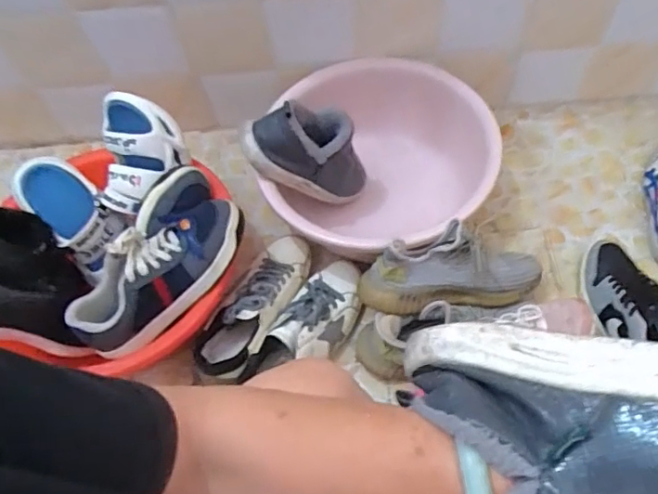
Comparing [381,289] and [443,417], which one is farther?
[381,289]

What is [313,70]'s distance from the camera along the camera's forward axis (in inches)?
37.92

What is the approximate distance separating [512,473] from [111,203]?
27.69 inches

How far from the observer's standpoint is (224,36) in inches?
35.53

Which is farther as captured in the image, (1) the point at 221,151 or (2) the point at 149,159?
(1) the point at 221,151

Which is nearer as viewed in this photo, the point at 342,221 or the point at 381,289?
the point at 381,289

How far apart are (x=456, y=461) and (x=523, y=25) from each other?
0.826m

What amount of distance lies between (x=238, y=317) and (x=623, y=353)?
0.598 metres

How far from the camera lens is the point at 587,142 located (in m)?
1.014

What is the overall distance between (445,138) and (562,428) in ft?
2.479

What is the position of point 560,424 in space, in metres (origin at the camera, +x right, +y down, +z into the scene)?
(0.120, 0.092, 0.274)

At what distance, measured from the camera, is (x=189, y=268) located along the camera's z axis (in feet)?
2.432

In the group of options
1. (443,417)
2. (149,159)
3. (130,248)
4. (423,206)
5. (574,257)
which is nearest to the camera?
(443,417)

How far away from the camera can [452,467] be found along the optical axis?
0.291 m

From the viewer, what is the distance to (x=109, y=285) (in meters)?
0.744

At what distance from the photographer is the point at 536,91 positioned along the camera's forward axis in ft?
3.355

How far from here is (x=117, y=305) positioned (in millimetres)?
731

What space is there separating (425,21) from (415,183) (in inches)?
11.07

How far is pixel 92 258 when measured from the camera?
0.829m

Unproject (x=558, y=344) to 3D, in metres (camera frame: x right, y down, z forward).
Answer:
(0.128, 0.054, 0.294)

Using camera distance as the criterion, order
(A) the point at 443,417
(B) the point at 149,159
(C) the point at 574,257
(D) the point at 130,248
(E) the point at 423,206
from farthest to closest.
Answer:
1. (E) the point at 423,206
2. (C) the point at 574,257
3. (B) the point at 149,159
4. (D) the point at 130,248
5. (A) the point at 443,417

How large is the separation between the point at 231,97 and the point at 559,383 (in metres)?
0.829

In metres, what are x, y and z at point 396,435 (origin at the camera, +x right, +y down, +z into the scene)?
(0.038, 0.106, 0.303)
